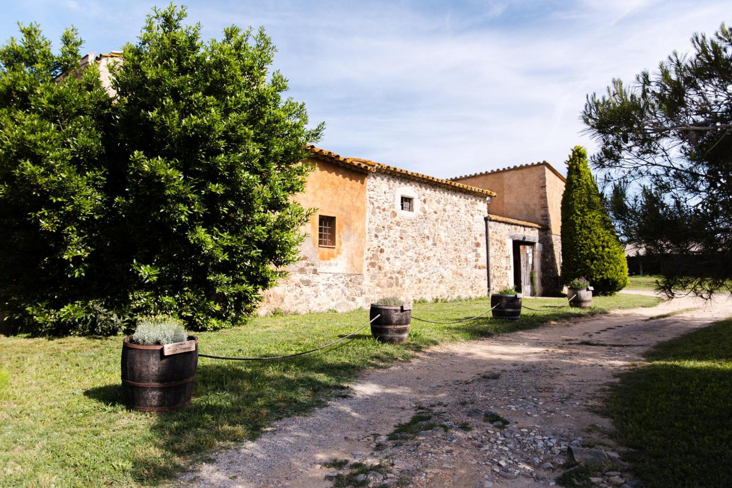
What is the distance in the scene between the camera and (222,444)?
350 centimetres

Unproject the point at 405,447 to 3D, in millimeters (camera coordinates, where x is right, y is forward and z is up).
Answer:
(333, 3451, -1708)

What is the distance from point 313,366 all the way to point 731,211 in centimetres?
490

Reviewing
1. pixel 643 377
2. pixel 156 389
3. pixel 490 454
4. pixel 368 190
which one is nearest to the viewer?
pixel 490 454

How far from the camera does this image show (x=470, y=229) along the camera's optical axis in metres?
16.3

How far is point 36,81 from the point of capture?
762cm

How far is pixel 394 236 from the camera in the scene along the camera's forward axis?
13.6 metres

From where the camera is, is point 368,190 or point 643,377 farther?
point 368,190

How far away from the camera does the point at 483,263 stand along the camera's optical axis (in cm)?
1675

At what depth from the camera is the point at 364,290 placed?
41.4ft

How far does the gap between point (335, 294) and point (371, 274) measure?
1.62 meters

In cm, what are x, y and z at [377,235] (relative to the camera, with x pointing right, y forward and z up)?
(37, 1310, 28)

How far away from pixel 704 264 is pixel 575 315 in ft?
28.9

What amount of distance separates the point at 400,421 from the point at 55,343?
249 inches

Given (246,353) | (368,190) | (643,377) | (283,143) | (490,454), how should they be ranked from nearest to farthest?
1. (490,454)
2. (643,377)
3. (246,353)
4. (283,143)
5. (368,190)

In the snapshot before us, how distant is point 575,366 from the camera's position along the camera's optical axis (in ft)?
19.9

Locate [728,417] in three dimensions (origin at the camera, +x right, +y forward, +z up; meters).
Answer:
(3.26, 3.70, -1.56)

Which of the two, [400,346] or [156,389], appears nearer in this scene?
[156,389]

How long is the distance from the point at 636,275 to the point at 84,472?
34.6m

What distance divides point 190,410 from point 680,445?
4289 millimetres

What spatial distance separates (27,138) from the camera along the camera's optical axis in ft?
21.7

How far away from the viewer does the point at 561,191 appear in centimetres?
2156

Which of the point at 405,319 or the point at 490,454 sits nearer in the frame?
the point at 490,454
